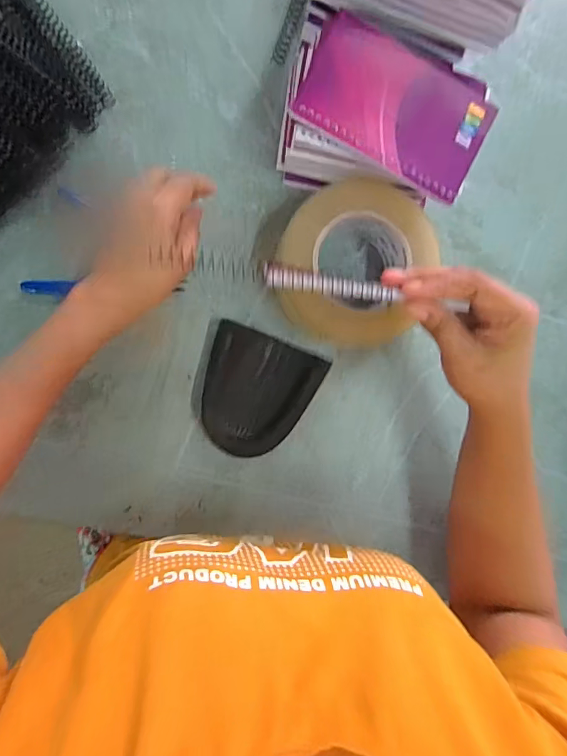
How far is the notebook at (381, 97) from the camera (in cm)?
32.7
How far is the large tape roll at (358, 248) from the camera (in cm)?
38.4
